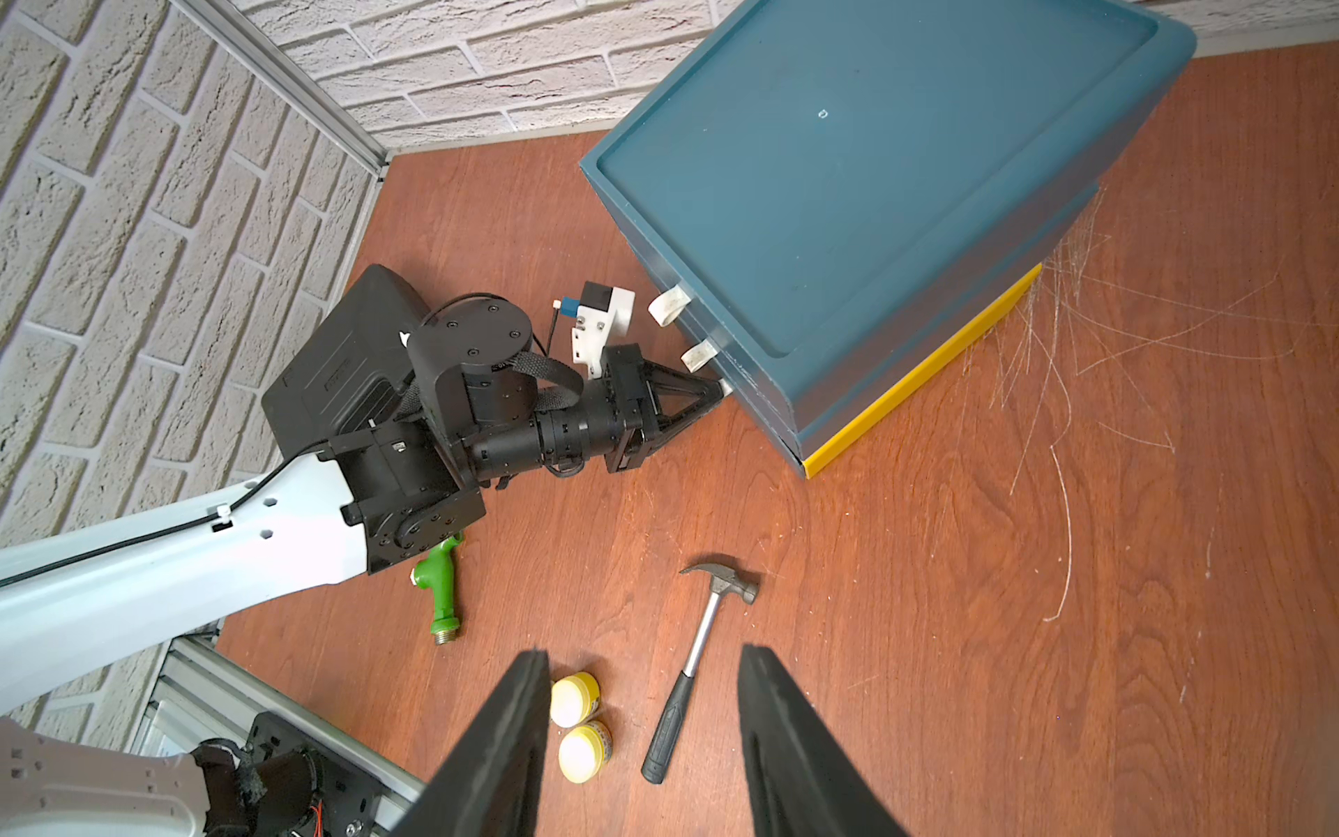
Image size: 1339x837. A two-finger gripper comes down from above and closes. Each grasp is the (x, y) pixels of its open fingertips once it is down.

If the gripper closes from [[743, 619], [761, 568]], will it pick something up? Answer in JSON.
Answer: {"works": true}

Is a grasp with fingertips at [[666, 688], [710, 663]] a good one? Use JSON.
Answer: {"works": false, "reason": "slips"}

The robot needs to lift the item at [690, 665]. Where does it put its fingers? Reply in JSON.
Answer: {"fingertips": [[674, 632], [720, 676]]}

